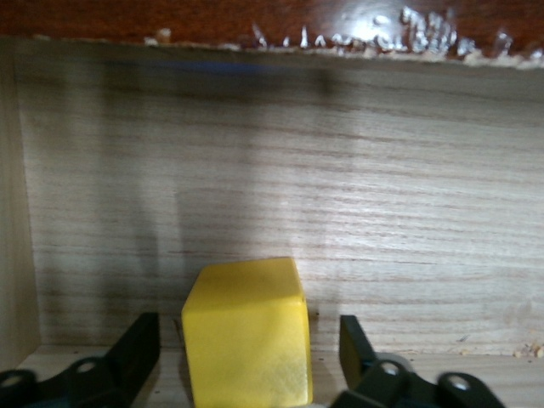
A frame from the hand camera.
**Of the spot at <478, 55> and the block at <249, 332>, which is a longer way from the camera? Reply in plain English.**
Comparing the block at <249, 332> and the spot at <478, 55>, the more distant object is the block at <249, 332>.

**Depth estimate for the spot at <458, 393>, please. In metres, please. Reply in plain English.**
The spot at <458, 393> appears at a camera distance of 0.093 metres.

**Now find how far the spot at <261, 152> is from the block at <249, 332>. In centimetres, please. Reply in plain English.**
Between the block at <249, 332> and the spot at <261, 152>, the distance is 8.5 centimetres.

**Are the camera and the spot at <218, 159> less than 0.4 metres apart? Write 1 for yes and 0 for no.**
1

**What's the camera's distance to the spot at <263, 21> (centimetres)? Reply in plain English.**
Along the camera's viewing axis, the spot at <263, 21> is 7.5 centimetres out.

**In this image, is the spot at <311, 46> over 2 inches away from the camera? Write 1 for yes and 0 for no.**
1

